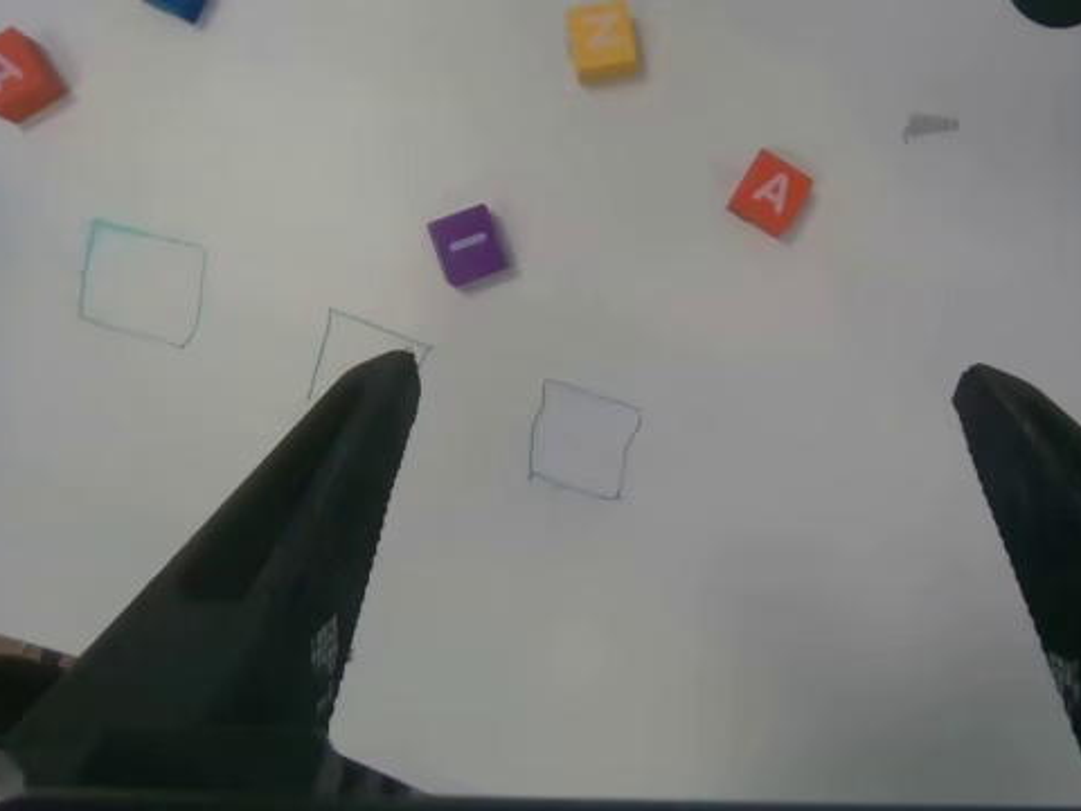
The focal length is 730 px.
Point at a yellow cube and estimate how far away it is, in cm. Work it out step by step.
Pixel: (593, 55)
Edge pixels: (570, 48), (634, 35)
Size in the image = √((634 - 570)² + (48 - 35)²) = 65 px
True size ≈ 3.1 cm
Depth = focal length × true size / size in the image = 730 × 3.1 / 65 = 34.8 cm
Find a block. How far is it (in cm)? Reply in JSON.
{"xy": [12, 75], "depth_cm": 33.7}
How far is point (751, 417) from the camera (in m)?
0.36
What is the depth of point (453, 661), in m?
0.36
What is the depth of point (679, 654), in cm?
36.5
